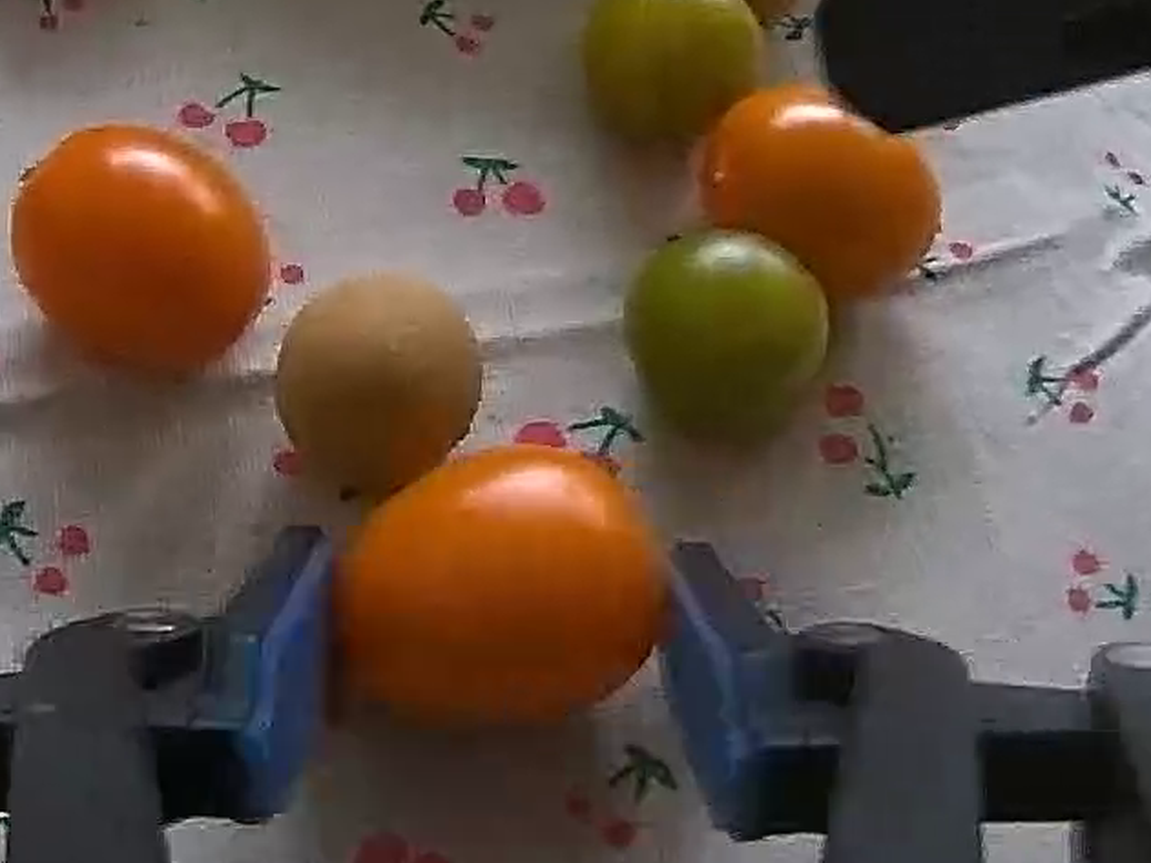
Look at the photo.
1. If the image were flipped vertically, which would be further left, the oval orange fruit @ (805, 172) or the small orange @ (135, 238)?
(1) the oval orange fruit
(2) the small orange
(2)
2. Turning the image 90 degrees counterclockwise, in which half would the oval orange fruit @ (805, 172) land, bottom or top?
(1) top
(2) bottom
(1)
